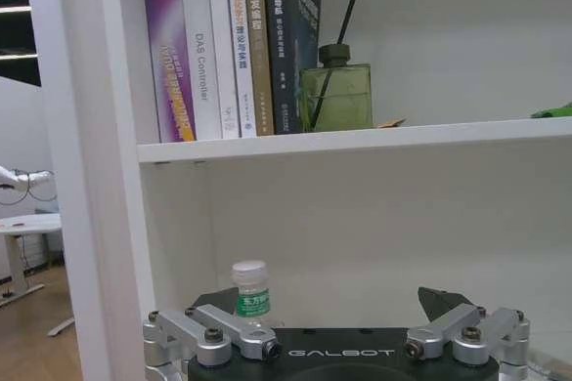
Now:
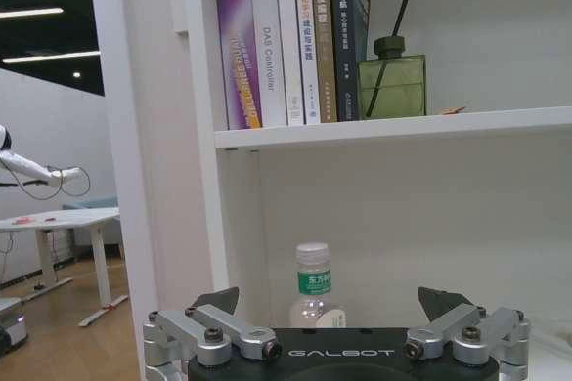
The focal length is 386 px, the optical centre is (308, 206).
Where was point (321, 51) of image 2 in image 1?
[255, 59]
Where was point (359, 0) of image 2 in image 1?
[304, 6]
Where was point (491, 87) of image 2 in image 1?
[445, 96]
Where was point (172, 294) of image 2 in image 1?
[119, 310]
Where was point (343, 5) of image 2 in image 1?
[279, 11]
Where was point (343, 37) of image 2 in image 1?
[279, 45]
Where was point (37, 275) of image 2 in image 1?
[7, 281]
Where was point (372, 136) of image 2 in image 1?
[305, 150]
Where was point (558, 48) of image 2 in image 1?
[512, 57]
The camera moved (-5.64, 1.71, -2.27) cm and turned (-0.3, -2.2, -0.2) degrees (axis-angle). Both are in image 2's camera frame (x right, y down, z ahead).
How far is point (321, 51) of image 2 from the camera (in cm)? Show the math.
Match in image 1: (255, 59)
Lens distortion: small
Without the rotation = (255, 59) rotated by (0.3, 2.2, 0.2) degrees = (270, 57)
Parallax in x = 270 - 321 = -51 px
Pixels from centre = 270 - 308 = -38 px
Depth = (focal length * move right - pixels from centre * move ahead) / parallax = (386 * (-5.64) - (-38) * (-2.27)) / (-51) = (-2177.04 - 86.26) / (-51) = -2263.3 / (-51) = 44.4 cm
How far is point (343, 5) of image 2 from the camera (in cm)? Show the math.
Match in image 1: (279, 11)
Lens distortion: small
Without the rotation = (279, 11) rotated by (0.3, 2.2, 0.2) degrees = (294, 9)
Parallax in x = 294 - 343 = -49 px
Pixels from centre = 294 - 308 = -14 px
Depth = (focal length * move right - pixels from centre * move ahead) / parallax = (386 * (-5.64) - (-14) * (-2.27)) / (-49) = (-2177.04 - 31.78) / (-49) = -2208.82 / (-49) = 45.1 cm
